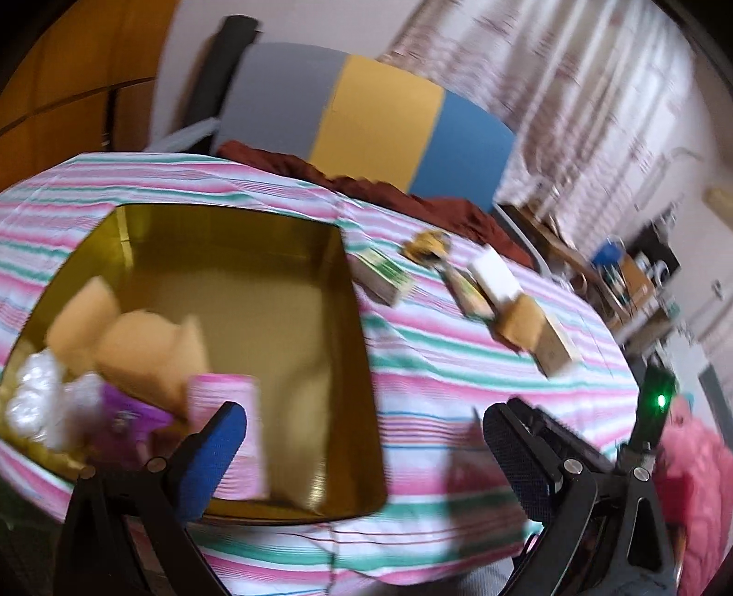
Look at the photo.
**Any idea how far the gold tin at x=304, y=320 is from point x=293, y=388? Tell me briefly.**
Around 7.3 centimetres.

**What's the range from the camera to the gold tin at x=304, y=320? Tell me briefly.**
26.6 centimetres, roughly.

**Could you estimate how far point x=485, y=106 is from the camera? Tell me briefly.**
The camera is 100.9 centimetres from point x=485, y=106.

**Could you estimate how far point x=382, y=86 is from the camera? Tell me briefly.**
Maybe 80.4 centimetres.

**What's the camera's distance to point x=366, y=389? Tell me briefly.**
18.0 centimetres, roughly.

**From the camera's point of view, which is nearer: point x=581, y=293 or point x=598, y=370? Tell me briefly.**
Point x=598, y=370, I think.

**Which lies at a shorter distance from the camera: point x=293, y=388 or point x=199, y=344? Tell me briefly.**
point x=199, y=344

